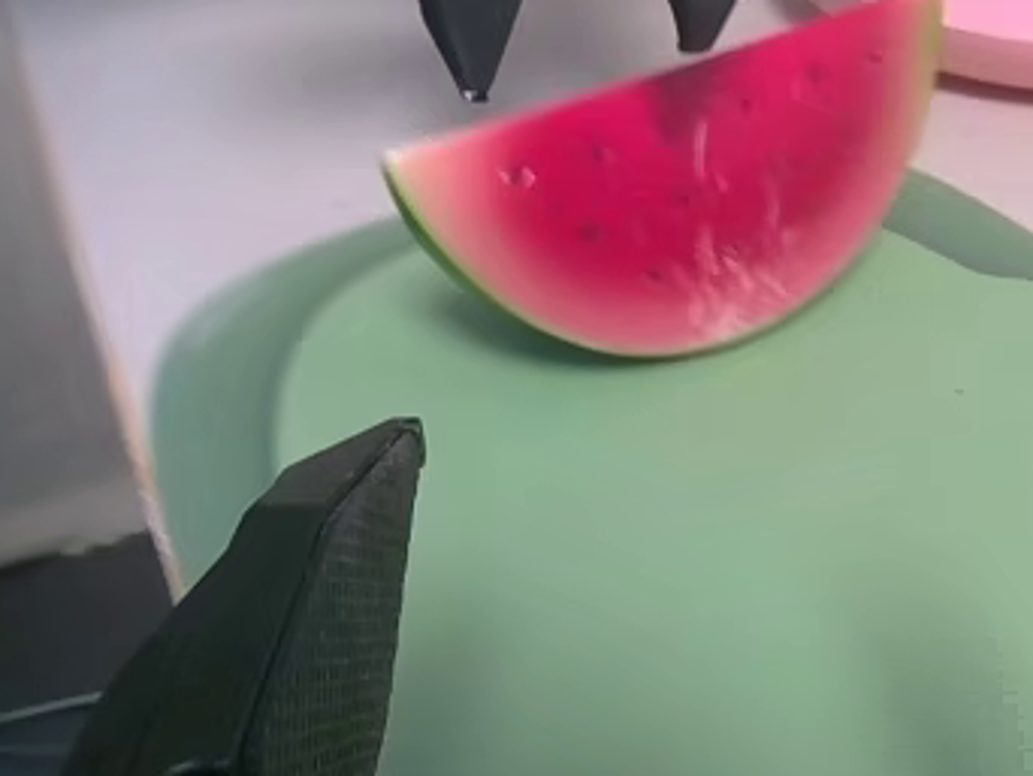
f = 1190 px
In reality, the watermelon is 5.9 cm wide.
